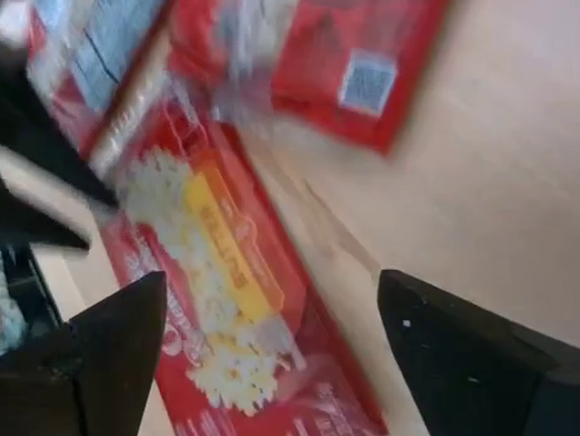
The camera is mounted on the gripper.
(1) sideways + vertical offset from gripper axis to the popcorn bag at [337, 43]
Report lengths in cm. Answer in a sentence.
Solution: Move the gripper 2.1 centimeters to the right and 6.1 centimeters up.
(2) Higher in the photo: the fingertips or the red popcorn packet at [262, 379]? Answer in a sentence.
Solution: The fingertips are higher in the photo.
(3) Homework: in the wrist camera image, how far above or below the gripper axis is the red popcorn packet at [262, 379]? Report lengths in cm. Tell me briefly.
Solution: Looks like 6.0 centimeters down.
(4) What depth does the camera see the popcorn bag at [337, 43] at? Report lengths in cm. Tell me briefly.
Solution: About 11.8 centimeters from the camera.
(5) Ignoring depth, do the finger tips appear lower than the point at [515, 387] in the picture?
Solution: No.
